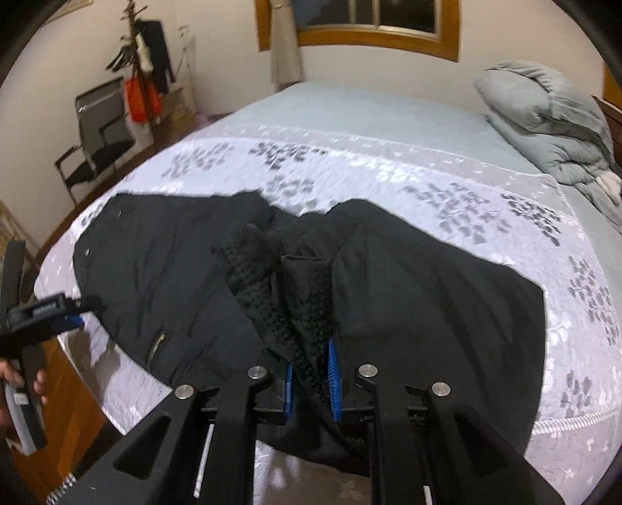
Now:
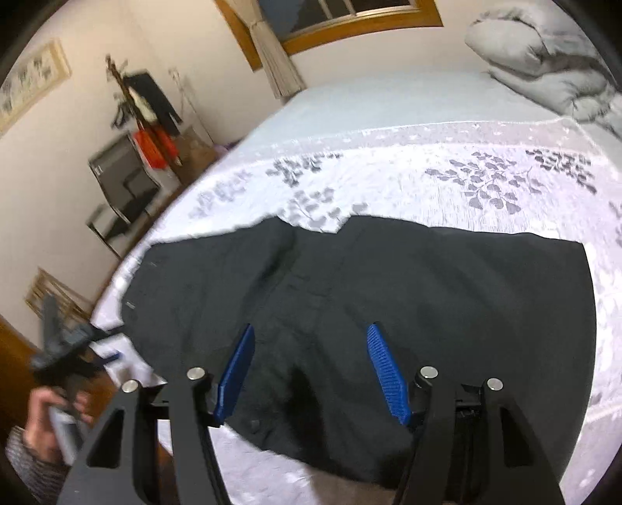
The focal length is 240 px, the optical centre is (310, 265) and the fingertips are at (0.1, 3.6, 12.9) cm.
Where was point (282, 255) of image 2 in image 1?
[257, 232]
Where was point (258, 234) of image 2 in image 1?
[233, 205]
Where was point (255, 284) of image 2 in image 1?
[226, 254]
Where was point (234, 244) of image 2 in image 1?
[208, 211]
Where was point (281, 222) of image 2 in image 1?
[260, 199]
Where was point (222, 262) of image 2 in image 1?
[193, 225]
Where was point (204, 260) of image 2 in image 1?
[174, 219]
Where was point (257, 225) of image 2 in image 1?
[234, 196]
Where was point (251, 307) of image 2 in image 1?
[219, 276]
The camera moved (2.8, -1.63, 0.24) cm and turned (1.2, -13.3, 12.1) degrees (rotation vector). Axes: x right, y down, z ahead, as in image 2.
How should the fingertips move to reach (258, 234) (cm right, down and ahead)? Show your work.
Match in image 1: (233, 205)
Lens distortion: too large to triangulate
Depth ≈ 32.0 cm
Right of the camera ≈ -7.1 cm
Down from the camera ≈ -4.3 cm
Offset = (right, down, depth) - fingertips = (-7.1, -4.3, 32.0) - (0.1, 3.6, 12.9) = (-7.2, -7.9, 19.1) cm
Between the fingers? no
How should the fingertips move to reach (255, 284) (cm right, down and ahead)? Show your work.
Match in image 1: (226, 254)
Lens distortion: too large to triangulate
Depth ≈ 25.9 cm
Right of the camera ≈ -6.1 cm
Down from the camera ≈ 2.1 cm
Offset = (right, down, depth) - fingertips = (-6.1, 2.1, 25.9) - (0.1, 3.6, 12.9) = (-6.2, -1.5, 13.0) cm
Between the fingers? no
